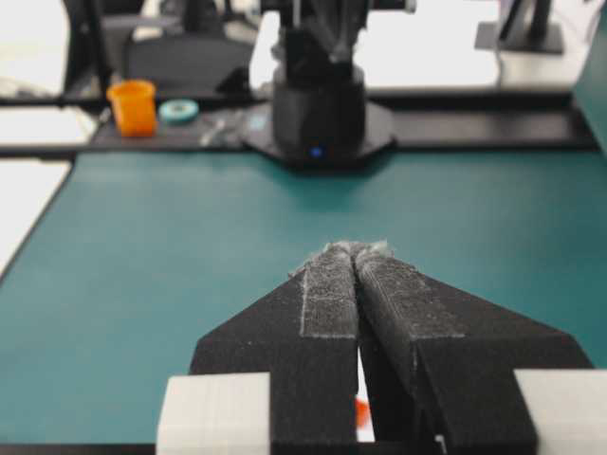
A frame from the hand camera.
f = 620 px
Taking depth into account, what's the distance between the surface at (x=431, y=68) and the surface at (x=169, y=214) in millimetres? about 626 millimeters
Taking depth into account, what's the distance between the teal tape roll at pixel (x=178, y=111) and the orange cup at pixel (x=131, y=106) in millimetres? about 95 millimeters
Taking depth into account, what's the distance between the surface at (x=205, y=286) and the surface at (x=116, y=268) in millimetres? about 95 millimeters
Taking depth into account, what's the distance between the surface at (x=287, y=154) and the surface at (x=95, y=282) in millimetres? about 300 millimeters
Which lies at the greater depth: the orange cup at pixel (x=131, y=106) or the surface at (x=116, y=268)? the orange cup at pixel (x=131, y=106)
